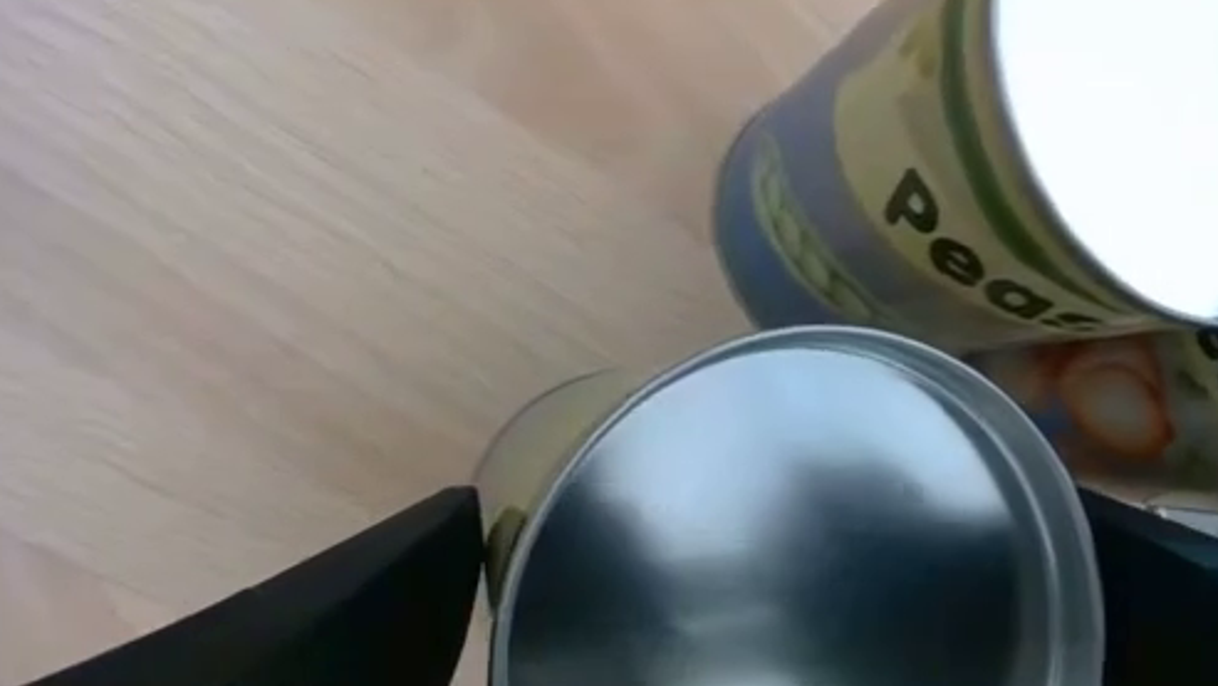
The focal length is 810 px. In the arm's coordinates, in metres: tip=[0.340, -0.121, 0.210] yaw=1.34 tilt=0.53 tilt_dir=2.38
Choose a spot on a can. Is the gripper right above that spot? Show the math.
Can: pixel (778, 585)
Where the gripper would land: (778, 513)
Error right in the picture ~ -0.006 m
Error up in the picture ~ -0.006 m
Picture right, in the arm's axes = (cos(yaw), sin(yaw)) = (cos(1.34), sin(1.34)) = (0.229, 0.973)
Picture up, in the arm's axes = (-sin(yaw), cos(yaw)) = (-0.973, 0.229)
Move = error right * picture right + error up * picture up = -0.006 * (0.229, 0.973) + (-0.006) * (-0.973, 0.229) = (0.004, -0.007) m
Goal = tip + move = (0.340, -0.121) + (0.004, -0.007) = (0.344, -0.128) m
Distance to move = sqrt(0.004**2 + (-0.007)**2) = 0.008 m
Lined up (within 0.02 m)? 0.008 < 0.02, so yes
